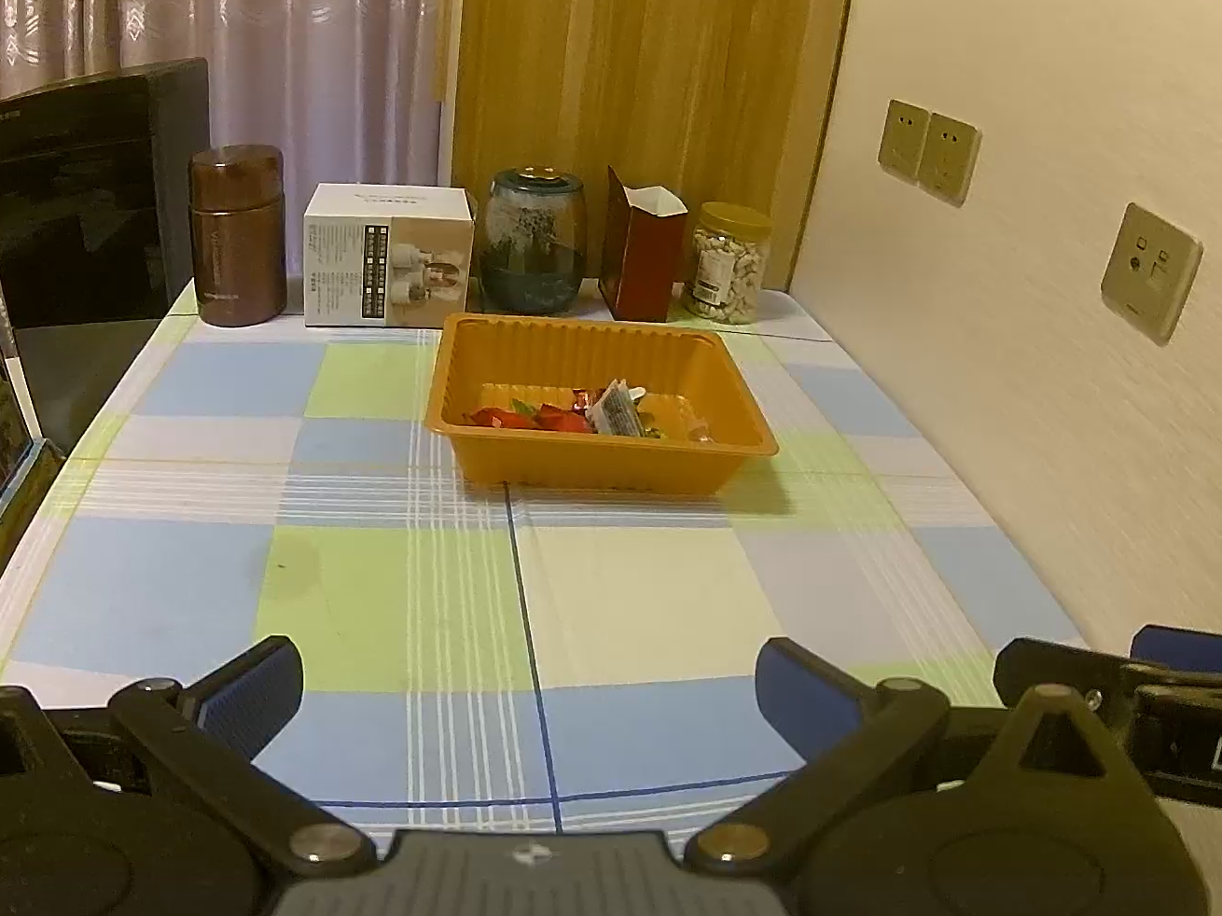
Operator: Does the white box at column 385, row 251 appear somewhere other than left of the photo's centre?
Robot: no
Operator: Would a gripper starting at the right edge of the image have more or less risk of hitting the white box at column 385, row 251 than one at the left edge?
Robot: less
